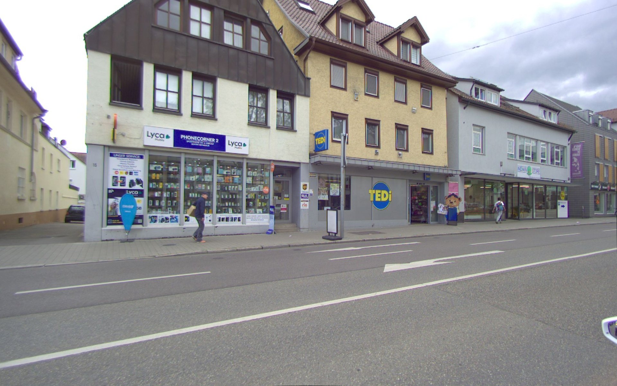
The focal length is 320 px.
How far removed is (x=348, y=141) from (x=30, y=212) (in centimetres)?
2082

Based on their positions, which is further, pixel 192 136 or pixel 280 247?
pixel 192 136

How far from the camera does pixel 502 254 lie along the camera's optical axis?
8441 mm

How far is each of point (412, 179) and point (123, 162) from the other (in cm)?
1529

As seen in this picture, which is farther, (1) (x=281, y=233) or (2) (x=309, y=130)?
(2) (x=309, y=130)

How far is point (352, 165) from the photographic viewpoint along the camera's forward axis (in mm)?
16558

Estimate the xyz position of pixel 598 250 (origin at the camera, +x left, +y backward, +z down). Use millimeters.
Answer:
(-8261, -9086, 1517)

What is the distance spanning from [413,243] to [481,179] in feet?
51.0

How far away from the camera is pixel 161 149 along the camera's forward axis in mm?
12029

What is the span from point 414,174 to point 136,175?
578 inches

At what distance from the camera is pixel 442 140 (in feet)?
67.5

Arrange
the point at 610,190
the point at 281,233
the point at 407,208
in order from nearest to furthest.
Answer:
the point at 281,233 < the point at 407,208 < the point at 610,190

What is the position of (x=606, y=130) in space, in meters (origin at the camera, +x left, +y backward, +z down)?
(-32.47, -34.79, -6.83)

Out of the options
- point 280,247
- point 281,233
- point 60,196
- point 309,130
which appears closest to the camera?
point 280,247

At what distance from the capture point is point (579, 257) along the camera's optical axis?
8012 mm

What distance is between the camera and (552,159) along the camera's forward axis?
28893 millimetres

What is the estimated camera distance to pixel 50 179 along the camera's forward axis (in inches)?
1042

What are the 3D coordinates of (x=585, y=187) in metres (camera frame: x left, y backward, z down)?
(-27.76, -31.91, -0.76)

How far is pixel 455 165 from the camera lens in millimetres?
21311

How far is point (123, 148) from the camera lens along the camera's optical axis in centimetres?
1135

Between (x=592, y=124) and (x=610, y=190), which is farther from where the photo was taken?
(x=610, y=190)

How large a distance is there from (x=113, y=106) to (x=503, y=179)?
90.3 feet

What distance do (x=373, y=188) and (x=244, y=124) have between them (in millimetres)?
7755
